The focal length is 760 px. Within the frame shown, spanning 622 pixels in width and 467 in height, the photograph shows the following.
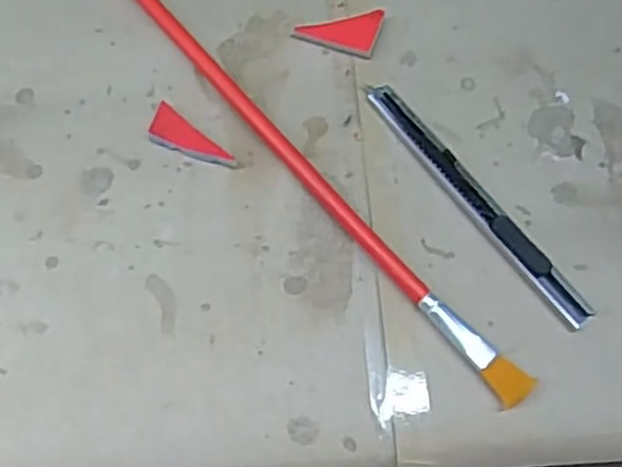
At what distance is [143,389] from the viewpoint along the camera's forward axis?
0.906ft

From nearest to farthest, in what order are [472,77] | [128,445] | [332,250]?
1. [128,445]
2. [332,250]
3. [472,77]

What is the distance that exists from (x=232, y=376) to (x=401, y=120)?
0.409ft

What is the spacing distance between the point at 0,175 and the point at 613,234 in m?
0.249

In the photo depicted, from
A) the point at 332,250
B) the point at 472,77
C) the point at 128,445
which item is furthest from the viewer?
the point at 472,77

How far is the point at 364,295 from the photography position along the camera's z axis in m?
0.289

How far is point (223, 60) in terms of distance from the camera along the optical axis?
32.9 cm

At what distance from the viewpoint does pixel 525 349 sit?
0.283 metres

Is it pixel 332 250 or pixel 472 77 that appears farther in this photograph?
pixel 472 77

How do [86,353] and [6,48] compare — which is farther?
[6,48]

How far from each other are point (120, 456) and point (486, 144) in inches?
7.47

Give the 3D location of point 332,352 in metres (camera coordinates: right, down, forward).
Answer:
(0.008, 0.044, 0.282)

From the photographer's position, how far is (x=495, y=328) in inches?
11.27

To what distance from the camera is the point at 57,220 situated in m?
0.302

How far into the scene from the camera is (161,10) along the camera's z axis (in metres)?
0.336

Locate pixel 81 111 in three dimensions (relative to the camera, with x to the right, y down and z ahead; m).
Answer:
(-0.098, -0.052, 0.321)

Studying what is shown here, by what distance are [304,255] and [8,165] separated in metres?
0.129

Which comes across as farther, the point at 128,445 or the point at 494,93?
the point at 494,93

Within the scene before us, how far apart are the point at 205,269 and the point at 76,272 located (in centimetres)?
5.1

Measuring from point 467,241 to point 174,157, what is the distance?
123 millimetres

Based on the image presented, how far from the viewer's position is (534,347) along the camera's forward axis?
28.4cm

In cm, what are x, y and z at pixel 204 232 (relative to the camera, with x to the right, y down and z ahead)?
(-4.3, 0.0, 29.9)

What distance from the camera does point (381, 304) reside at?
0.943 ft
